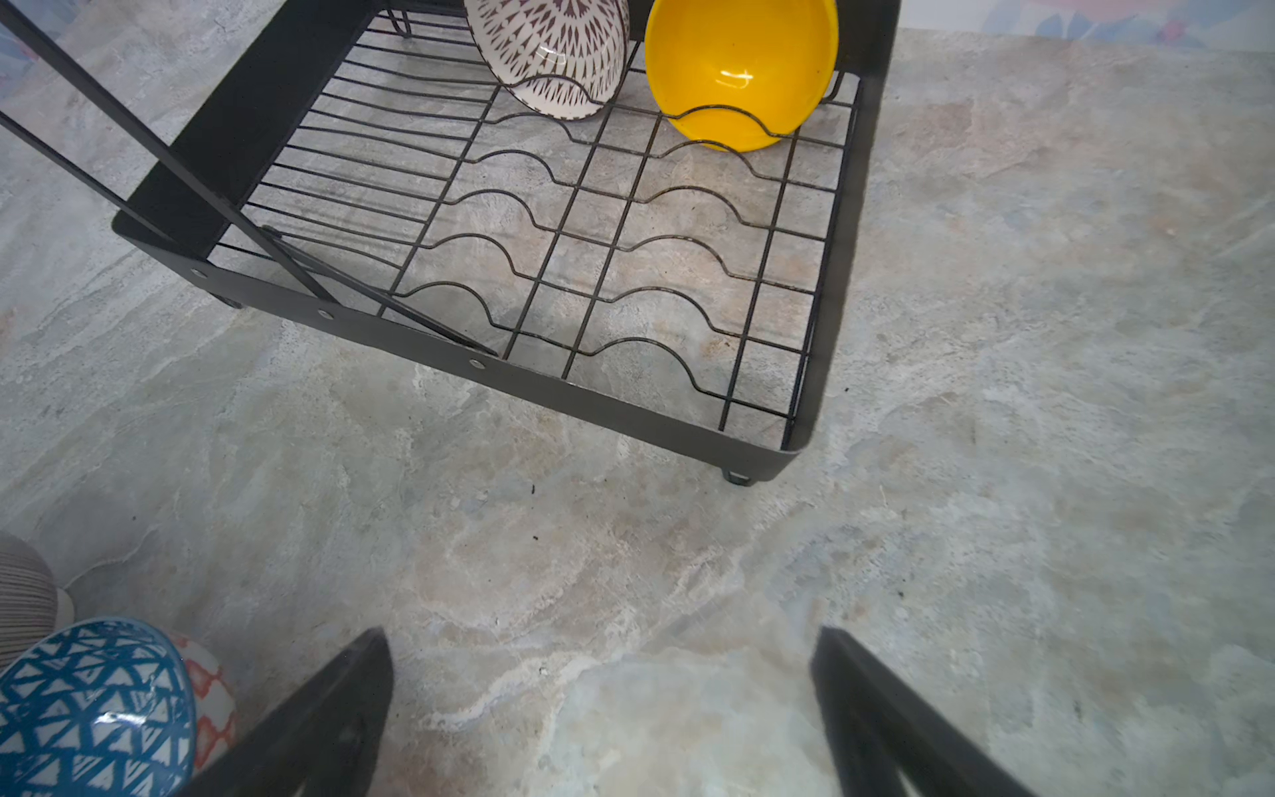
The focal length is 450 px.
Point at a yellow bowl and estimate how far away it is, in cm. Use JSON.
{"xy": [746, 54], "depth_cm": 28.4}
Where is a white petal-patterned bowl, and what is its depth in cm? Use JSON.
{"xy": [533, 37], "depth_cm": 32.4}
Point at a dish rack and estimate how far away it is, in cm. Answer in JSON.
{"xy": [613, 269], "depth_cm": 29.1}
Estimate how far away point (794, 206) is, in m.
0.291
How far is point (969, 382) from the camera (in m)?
0.249
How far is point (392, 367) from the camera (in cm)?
29.2
